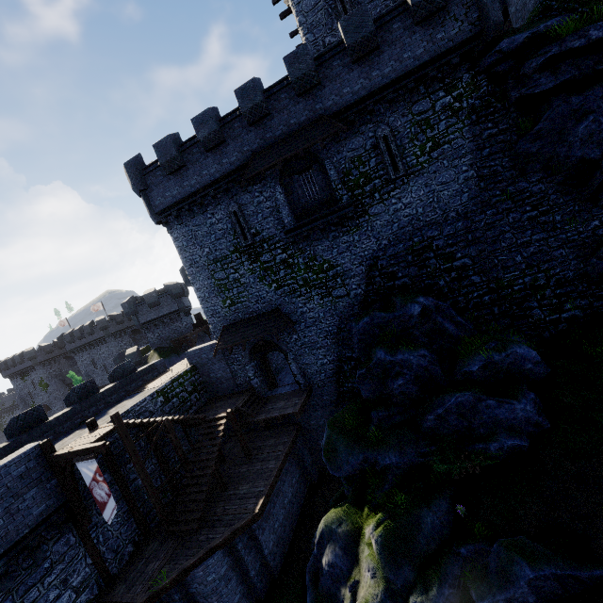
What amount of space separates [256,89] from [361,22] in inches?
224

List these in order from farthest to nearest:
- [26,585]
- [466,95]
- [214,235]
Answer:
[214,235] → [466,95] → [26,585]

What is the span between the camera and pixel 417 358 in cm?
1335

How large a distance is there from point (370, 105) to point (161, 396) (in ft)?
65.2

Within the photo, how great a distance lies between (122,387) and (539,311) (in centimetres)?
2432

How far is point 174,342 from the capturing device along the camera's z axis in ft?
120

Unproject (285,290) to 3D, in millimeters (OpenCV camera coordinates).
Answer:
(-964, -672, 18703)

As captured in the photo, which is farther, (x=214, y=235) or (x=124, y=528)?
(x=214, y=235)

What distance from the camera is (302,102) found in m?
15.7

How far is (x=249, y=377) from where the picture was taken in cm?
2059

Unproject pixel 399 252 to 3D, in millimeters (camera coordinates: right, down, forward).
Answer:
(5190, -2633, 16047)

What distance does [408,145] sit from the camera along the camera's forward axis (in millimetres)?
15141

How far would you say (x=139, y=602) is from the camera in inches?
457

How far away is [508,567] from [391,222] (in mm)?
14291

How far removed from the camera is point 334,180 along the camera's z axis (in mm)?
16297

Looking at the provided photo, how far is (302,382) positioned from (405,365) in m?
7.84

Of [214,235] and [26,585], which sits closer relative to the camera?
[26,585]

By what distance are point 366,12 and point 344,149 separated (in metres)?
5.56

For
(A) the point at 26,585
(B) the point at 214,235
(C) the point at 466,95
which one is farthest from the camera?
(B) the point at 214,235

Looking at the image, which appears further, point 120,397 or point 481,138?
point 120,397

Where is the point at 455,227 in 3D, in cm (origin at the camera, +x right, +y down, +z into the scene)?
(769, -369, 1505)

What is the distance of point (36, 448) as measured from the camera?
39.1ft

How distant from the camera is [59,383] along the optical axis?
58.3 metres
